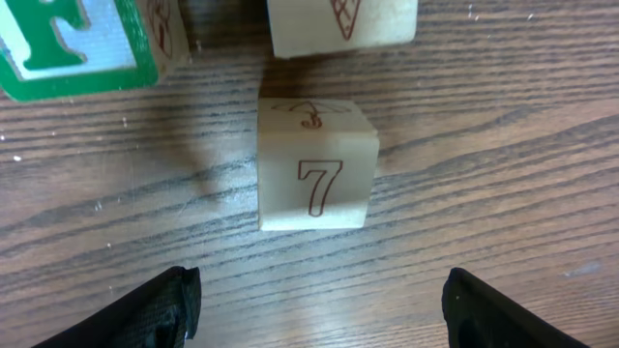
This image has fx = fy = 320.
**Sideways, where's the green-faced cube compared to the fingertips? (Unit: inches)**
left by 1.6

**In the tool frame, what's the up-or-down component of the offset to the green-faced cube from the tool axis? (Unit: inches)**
up by 2.7

